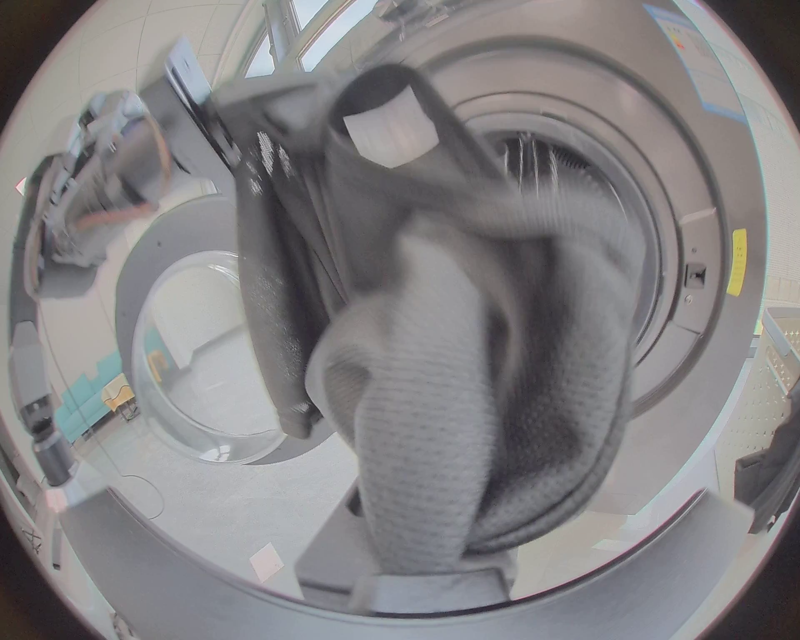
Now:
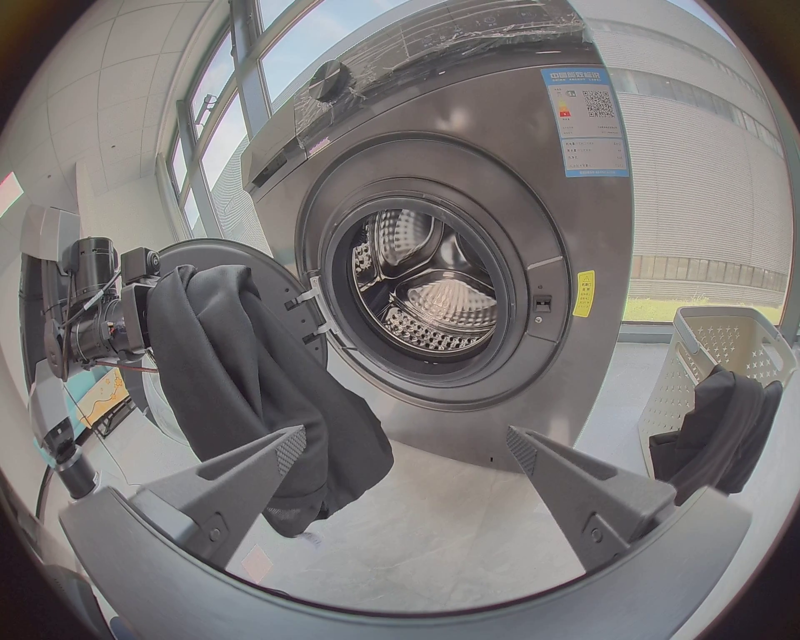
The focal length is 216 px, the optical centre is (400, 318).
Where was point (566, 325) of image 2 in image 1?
[716, 308]
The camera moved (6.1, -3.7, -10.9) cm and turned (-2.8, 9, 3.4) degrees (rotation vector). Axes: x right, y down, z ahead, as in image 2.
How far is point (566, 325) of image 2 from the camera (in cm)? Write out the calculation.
In image 1: (716, 308)
Lens distortion: too large to triangulate
Depth by eye ≈ 21.7 cm
